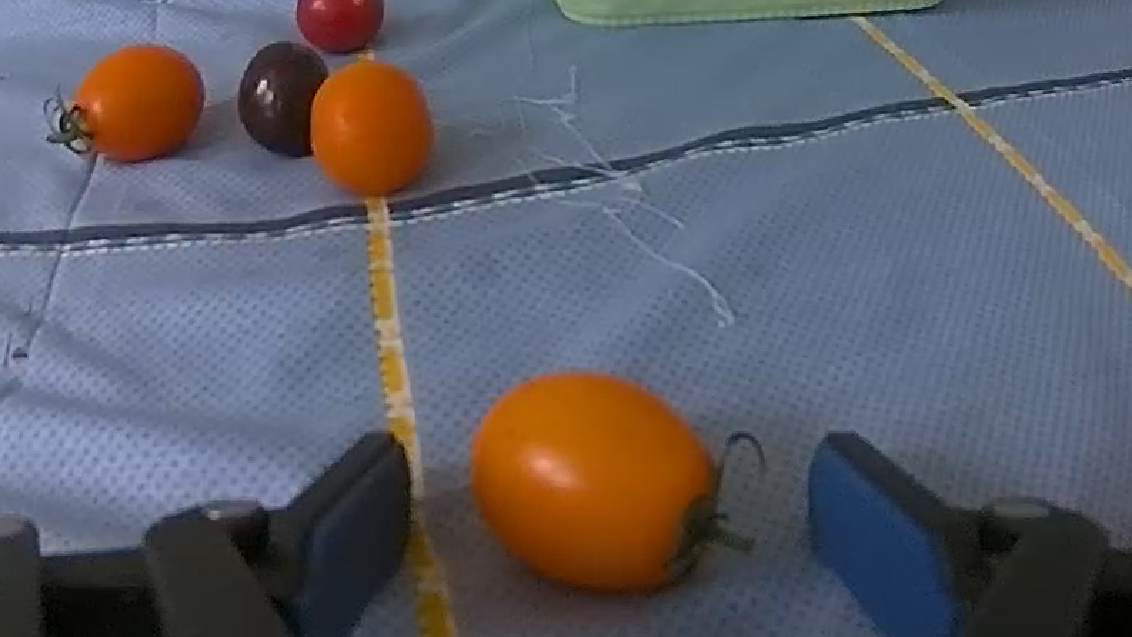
is the small red cherry tomato seen at column 339, row 10 down or up from the oval orange tomato seen at column 595, row 482 in the photo? one word answer -> up
right or left: where does the dark purple fruit seen at column 281, row 96 have to go to get to the oval orange tomato seen at column 595, row 482? -> right
To reach the small red cherry tomato seen at column 339, row 10, does the oval orange tomato seen at column 595, row 482 need to go left or right, judging by the image? -> left
Would a 2.1cm gap between the fingers be wide enough for the oval orange tomato seen at column 595, row 482? Return a boolean. -> false
Thinking about the dark purple fruit seen at column 281, row 96, would the oval orange tomato seen at column 595, row 482 need to go farther away from the camera or closer to the camera to end up in the same spot? -> farther
Taking the small red cherry tomato seen at column 339, row 10 as the reference, is the oval orange tomato seen at column 595, row 482 farther or closer from the camera's point of view? -> closer
